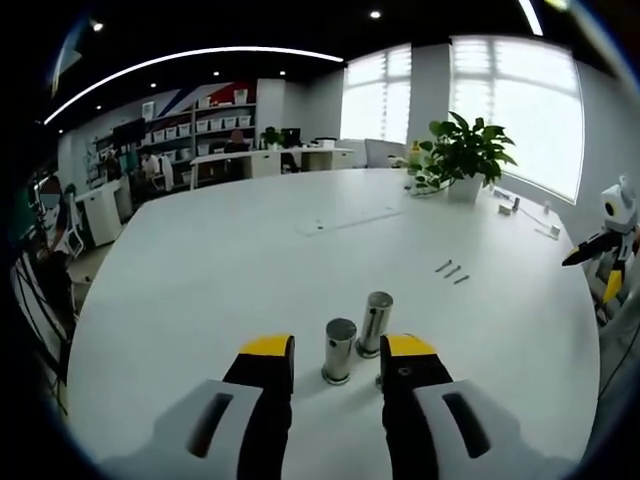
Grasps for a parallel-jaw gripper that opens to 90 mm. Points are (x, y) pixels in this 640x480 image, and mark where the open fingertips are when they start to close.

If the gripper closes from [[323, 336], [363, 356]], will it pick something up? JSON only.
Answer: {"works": true}

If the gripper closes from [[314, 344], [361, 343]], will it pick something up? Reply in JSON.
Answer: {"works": true}

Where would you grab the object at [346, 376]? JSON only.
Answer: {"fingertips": [[311, 349], [366, 355]]}

